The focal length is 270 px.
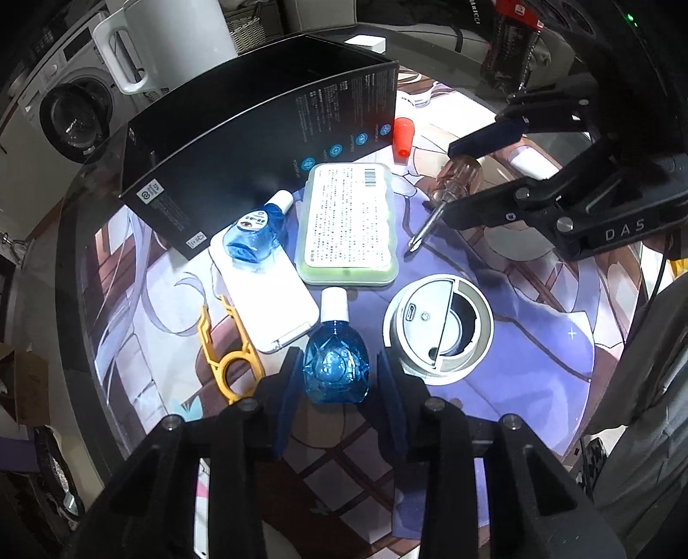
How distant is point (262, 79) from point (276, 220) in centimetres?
15.2

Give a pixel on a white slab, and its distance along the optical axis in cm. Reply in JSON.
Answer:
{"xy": [267, 297], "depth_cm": 13.9}

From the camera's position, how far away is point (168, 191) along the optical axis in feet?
0.35

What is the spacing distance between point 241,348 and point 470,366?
0.385ft

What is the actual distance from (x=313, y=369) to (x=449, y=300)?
71 mm

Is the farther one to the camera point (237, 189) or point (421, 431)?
point (237, 189)

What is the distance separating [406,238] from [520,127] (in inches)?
4.26

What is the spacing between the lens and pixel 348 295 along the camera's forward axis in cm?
14.3

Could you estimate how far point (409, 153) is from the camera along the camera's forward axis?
0.541 feet

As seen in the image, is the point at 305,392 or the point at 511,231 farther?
the point at 511,231

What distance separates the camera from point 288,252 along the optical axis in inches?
6.07

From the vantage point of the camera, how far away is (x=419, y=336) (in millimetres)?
115

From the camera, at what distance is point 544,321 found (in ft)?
0.42

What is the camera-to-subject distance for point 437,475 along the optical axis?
1.88 inches

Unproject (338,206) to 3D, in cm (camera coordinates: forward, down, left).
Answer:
(14.2, -4.4, 0.2)

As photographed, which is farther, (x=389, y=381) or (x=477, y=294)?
(x=477, y=294)

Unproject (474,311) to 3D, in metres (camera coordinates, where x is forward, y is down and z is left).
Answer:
(0.118, 0.012, -0.064)

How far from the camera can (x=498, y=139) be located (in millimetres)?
128
